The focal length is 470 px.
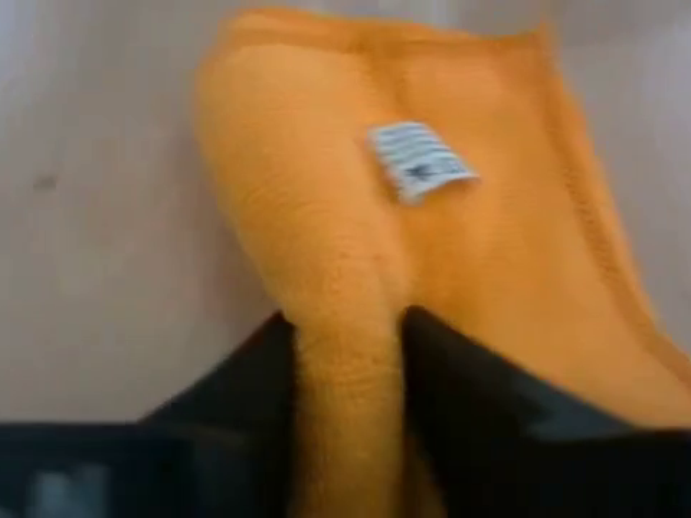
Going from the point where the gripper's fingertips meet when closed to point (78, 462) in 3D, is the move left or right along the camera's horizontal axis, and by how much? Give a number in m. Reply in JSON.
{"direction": "left", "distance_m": 0.021}

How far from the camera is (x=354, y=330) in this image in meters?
0.090

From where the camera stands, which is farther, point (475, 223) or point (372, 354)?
point (475, 223)

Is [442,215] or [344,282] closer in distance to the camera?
[344,282]

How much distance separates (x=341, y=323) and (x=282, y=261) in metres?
0.018

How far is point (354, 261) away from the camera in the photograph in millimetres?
97

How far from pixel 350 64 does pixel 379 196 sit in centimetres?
4.5

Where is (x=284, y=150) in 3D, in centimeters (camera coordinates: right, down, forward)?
(-1.4, -2.4, 10.4)

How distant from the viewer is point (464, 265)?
120mm

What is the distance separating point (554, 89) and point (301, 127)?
0.272 ft

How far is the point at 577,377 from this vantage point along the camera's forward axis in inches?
4.34

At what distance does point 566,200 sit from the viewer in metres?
0.131

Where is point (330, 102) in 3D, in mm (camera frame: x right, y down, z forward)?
(-4, -40, 120)

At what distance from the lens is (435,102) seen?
13.6 centimetres

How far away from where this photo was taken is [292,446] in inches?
3.24

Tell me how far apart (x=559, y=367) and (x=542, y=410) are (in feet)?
0.170

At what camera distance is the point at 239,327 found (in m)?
0.115

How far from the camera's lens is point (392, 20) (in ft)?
0.458

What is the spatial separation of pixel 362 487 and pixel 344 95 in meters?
0.095

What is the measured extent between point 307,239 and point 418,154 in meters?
0.045

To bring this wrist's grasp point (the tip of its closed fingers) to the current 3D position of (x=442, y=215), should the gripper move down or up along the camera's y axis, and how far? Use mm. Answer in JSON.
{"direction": "up", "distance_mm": 30}

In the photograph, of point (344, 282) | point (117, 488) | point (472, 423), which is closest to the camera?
point (117, 488)

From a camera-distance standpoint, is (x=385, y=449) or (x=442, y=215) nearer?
(x=385, y=449)

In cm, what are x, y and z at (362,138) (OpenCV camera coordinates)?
(0.4, -3.1, 12.1)

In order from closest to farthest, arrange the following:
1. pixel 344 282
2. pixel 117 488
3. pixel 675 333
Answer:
pixel 117 488 < pixel 344 282 < pixel 675 333

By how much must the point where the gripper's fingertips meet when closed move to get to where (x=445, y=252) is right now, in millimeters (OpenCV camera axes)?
(23, -20, 10)

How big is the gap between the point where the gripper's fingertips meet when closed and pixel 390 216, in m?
0.031
